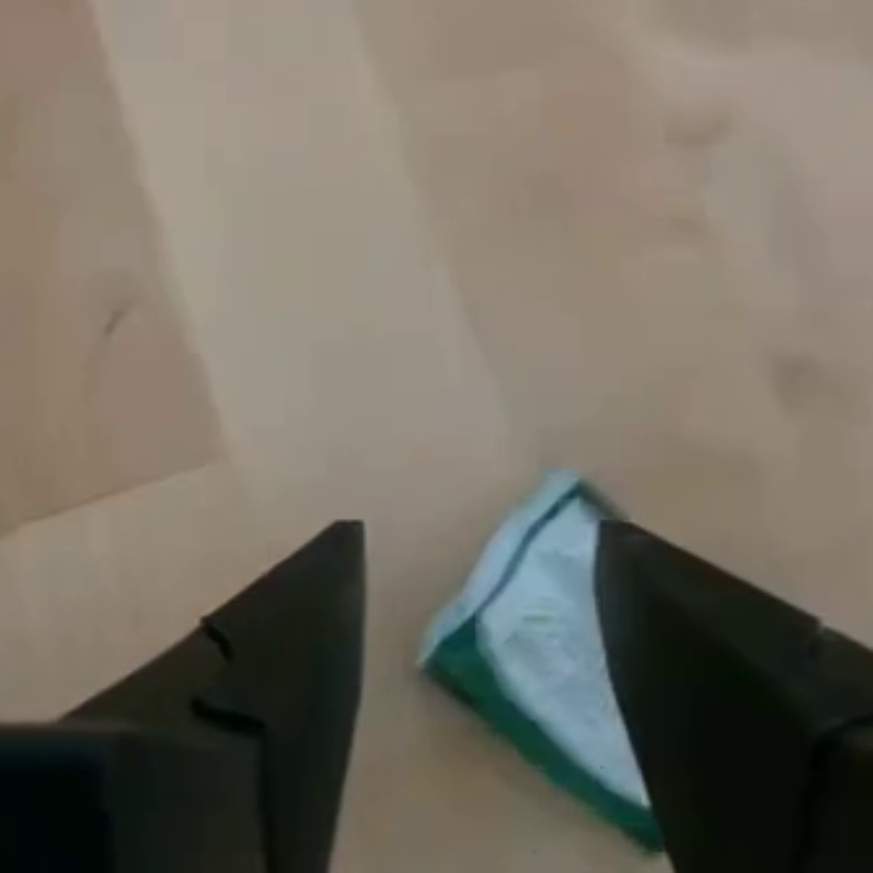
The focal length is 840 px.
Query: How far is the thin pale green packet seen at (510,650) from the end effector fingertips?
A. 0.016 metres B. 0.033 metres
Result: B
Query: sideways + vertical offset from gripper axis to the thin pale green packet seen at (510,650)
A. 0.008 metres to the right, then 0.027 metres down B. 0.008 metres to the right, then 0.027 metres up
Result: A
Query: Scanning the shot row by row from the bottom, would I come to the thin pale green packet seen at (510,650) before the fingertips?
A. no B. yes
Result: B
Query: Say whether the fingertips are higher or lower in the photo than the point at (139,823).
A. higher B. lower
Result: A
